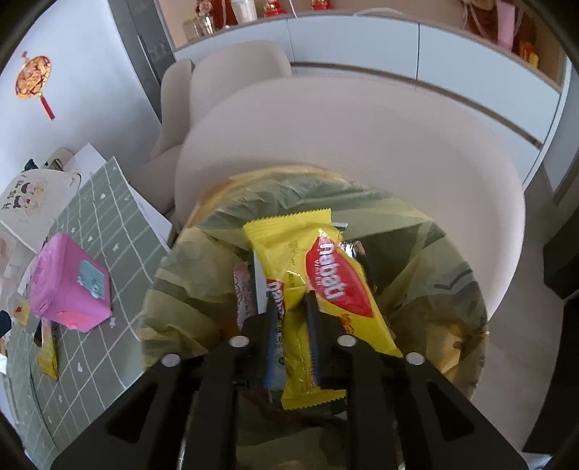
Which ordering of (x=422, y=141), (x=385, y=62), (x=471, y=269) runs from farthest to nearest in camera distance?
(x=385, y=62) > (x=422, y=141) > (x=471, y=269)

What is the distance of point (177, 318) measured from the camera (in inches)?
4.78

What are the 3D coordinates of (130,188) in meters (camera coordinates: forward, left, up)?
(0.304, 0.274, 0.093)

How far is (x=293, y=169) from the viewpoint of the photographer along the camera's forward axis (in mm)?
177

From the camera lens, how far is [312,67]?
0.57m

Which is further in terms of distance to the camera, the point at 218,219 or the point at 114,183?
the point at 114,183

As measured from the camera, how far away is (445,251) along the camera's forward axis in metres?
0.13

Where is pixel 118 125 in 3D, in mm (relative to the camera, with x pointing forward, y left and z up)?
(1340, 1522, 1039)

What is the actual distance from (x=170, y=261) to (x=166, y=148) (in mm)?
1214

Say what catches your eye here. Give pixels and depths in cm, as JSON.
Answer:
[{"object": "yellow Nabati wafer wrapper", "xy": [321, 275], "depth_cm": 11.6}, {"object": "yellowish bag", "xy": [188, 289], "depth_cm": 13.7}]

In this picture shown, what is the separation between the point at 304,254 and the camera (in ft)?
0.39

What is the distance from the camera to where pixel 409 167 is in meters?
0.15

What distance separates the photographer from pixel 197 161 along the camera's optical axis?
0.20 m

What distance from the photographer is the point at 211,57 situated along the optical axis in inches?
20.44

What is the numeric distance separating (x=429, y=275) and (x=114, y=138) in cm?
229.5

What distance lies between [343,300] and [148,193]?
3.381ft

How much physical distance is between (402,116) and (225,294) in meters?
0.19

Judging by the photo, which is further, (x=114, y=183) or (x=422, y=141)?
(x=114, y=183)
